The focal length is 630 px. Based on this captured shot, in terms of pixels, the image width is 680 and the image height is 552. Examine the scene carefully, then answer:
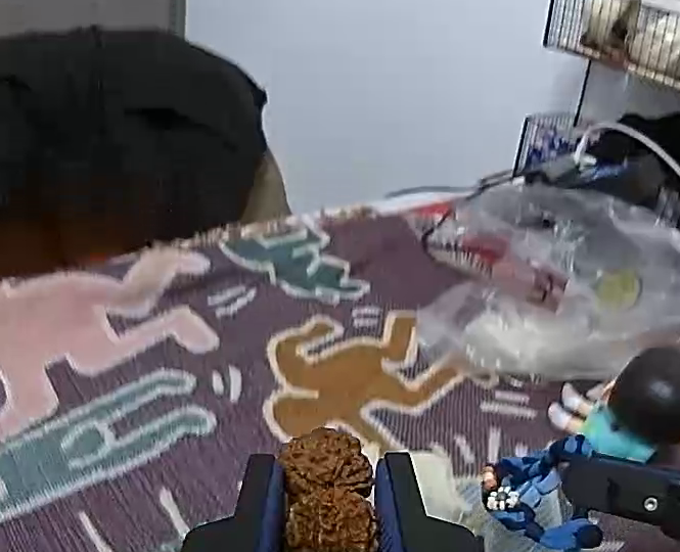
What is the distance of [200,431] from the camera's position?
37.4 cm

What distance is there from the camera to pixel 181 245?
0.536m

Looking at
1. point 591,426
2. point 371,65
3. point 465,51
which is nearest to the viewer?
point 591,426

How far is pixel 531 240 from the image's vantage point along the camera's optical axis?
19.87 inches

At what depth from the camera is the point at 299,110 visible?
1406mm

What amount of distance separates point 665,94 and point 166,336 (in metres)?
0.728

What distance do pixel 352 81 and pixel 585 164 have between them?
70.9cm

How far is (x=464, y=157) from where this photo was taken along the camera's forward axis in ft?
3.583

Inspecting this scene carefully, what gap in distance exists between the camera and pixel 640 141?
0.640m

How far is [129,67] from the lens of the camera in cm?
65.8

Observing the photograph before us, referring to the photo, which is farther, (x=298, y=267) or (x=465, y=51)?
(x=465, y=51)

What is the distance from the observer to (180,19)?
168.6 centimetres

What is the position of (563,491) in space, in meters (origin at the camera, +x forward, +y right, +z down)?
(0.222, 0.087, 0.082)

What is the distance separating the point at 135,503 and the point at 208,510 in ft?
0.135

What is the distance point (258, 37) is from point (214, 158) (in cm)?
90.2

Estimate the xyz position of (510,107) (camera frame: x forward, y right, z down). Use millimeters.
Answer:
(989, 281, -279)

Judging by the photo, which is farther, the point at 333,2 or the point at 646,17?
the point at 333,2

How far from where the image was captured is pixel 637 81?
0.799m

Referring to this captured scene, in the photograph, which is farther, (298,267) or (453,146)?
(453,146)

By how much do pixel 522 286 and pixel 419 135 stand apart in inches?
28.47

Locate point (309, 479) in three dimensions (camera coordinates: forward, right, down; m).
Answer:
(0.122, -0.006, 0.041)

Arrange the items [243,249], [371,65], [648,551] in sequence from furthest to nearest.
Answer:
[371,65] → [243,249] → [648,551]

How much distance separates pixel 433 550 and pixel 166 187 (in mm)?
605
